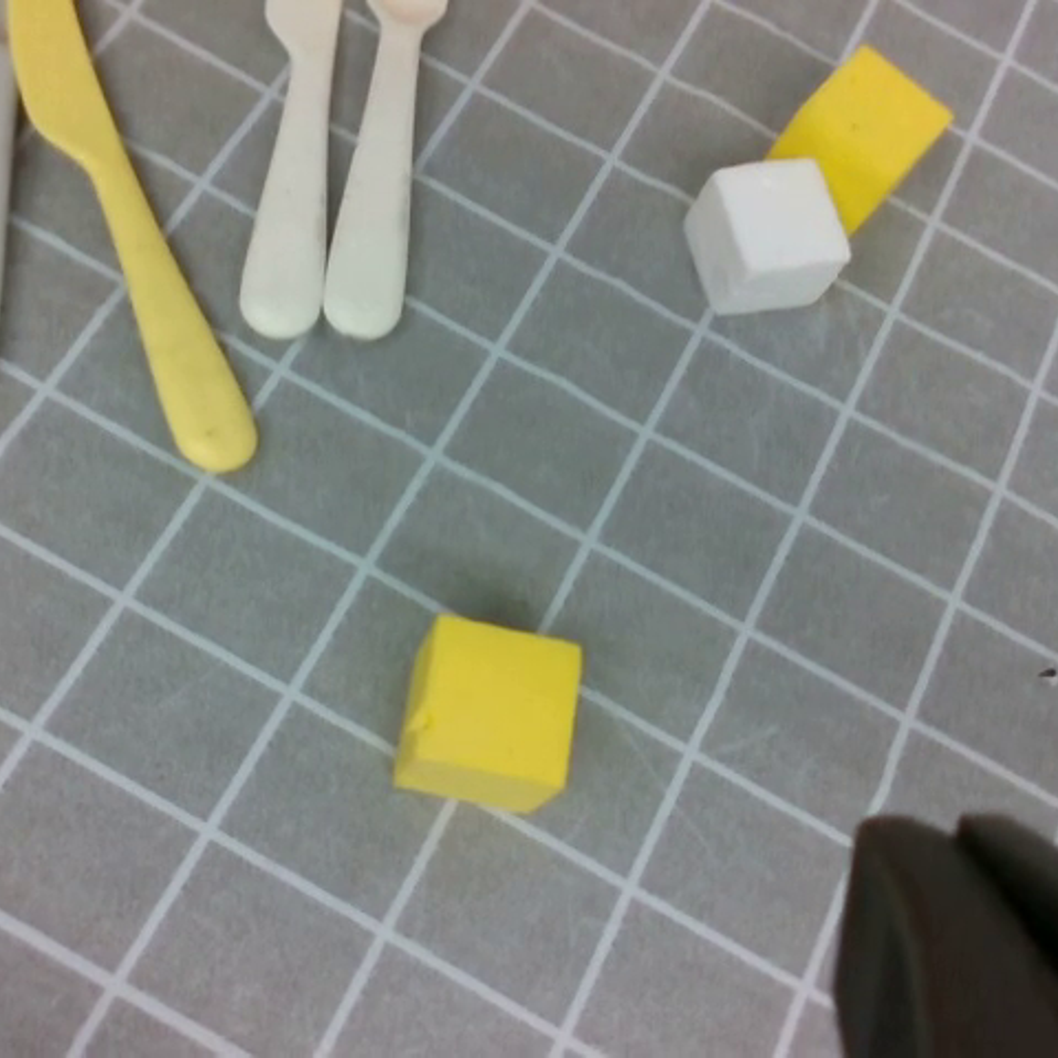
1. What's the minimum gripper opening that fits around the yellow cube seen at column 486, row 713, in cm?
4.0 centimeters
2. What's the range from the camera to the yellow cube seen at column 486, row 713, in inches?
12.2 inches
